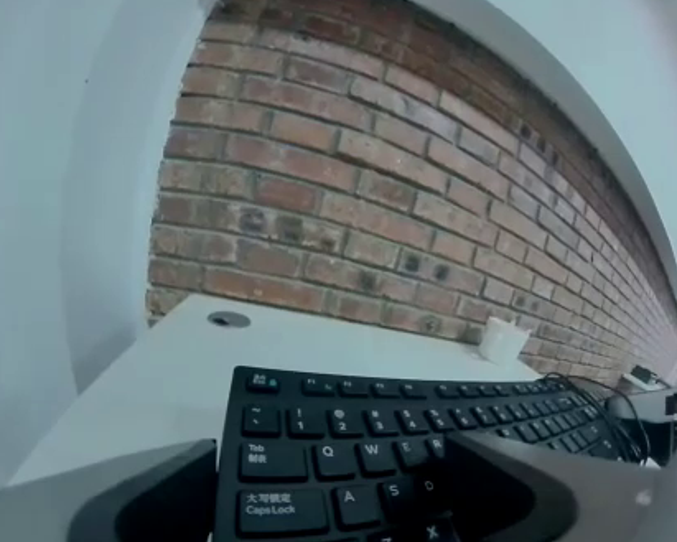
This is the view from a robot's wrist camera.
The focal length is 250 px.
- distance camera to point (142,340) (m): 0.234
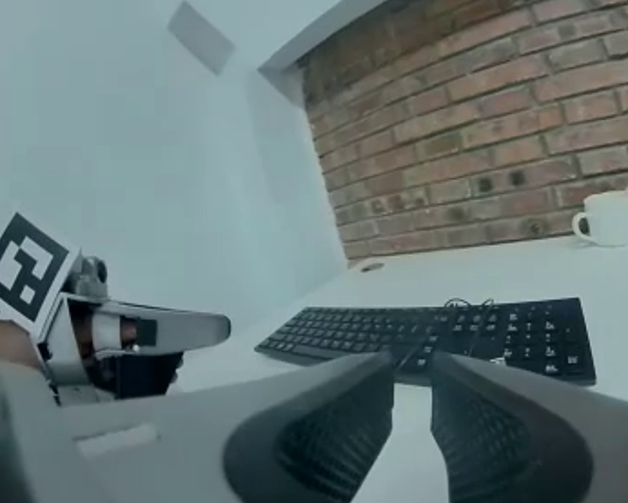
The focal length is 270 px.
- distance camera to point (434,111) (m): 0.561
